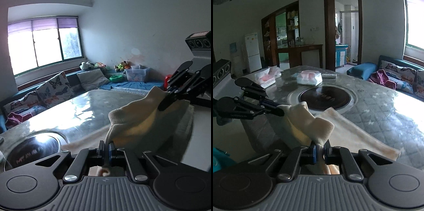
Depth reading at pixel (x=359, y=56)? No need to be exact. Roughly 7 feet.
I need to know which of pixel (x=400, y=73) and pixel (x=333, y=111) is farther from the camera. Pixel (x=400, y=73).
What's the z-distance of pixel (x=308, y=42) from the camera? No need to be exact. Roughly 10 feet.
Depth reading at pixel (x=267, y=24)? No need to be exact. Roughly 12 feet.
pixel (x=256, y=96) further from lens than the table seen at (x=400, y=116)
Answer yes or no. No.
Find the real distance, not the image one, between pixel (x=400, y=73) and the table seen at (x=400, y=116). No need to be exact. Roughly 5 feet.
From the camera, how far is pixel (x=268, y=47)? No need to be exact. Roughly 14 feet.
What's the length of the vector from pixel (x=308, y=42) to pixel (x=267, y=24)? No need to be exact. Roughly 8 feet.
